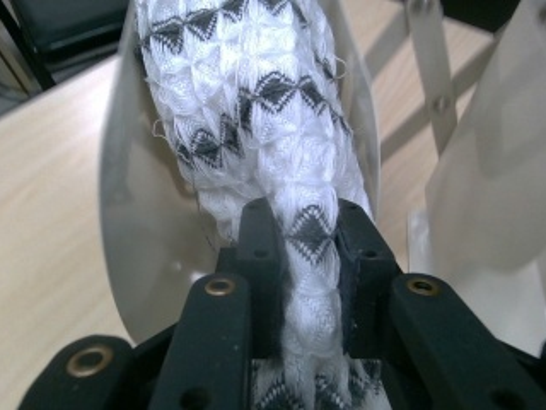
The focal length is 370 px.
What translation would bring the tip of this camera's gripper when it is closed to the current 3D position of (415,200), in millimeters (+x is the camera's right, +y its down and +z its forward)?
(101, -11, 169)

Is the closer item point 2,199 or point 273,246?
point 273,246

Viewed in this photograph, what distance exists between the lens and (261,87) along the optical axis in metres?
0.089

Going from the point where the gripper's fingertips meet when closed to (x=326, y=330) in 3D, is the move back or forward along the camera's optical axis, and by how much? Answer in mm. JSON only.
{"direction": "back", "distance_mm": 35}

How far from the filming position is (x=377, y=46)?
18.4 cm

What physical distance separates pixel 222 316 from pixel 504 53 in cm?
17.6

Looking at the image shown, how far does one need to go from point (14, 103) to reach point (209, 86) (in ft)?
5.229

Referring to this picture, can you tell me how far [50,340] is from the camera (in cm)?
22.6

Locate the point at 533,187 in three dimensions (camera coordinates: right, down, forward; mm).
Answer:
(100, -7, 144)

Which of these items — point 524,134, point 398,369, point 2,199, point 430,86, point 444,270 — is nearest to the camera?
point 398,369

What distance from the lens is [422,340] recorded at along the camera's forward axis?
5.8 cm

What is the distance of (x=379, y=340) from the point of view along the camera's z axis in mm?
78

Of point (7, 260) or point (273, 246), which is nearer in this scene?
point (273, 246)

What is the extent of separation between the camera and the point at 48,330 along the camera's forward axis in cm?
23.0

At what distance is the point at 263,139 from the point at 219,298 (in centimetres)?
3.9

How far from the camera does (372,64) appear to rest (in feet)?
0.622

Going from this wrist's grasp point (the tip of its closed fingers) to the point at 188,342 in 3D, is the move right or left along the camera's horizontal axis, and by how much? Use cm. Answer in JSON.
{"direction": "left", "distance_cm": 1.9}

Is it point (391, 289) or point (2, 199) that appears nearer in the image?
point (391, 289)

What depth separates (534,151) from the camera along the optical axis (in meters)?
0.144

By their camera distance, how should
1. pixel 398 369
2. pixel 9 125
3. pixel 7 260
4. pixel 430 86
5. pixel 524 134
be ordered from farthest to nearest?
pixel 9 125 > pixel 7 260 > pixel 430 86 > pixel 524 134 > pixel 398 369

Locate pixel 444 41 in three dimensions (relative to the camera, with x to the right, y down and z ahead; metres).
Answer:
(0.081, -0.077, 0.177)

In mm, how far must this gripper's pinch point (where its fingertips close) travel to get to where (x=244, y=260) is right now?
41

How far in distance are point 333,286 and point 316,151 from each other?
3.1 centimetres

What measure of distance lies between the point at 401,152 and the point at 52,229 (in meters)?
0.282

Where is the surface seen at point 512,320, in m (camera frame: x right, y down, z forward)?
(0.148, 0.072, 0.232)

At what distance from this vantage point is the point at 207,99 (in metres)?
0.096

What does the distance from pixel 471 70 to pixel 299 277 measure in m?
0.164
